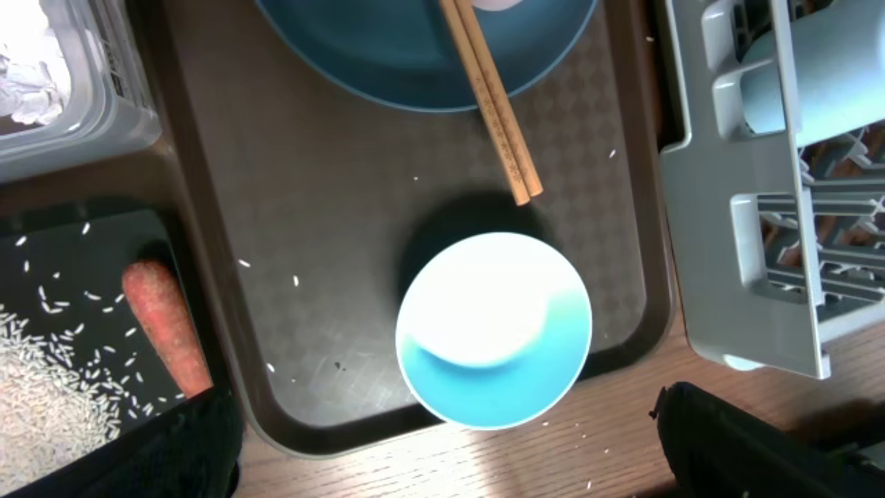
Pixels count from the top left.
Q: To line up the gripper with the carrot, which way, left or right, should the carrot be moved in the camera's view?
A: Right.
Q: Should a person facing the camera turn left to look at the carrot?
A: No.
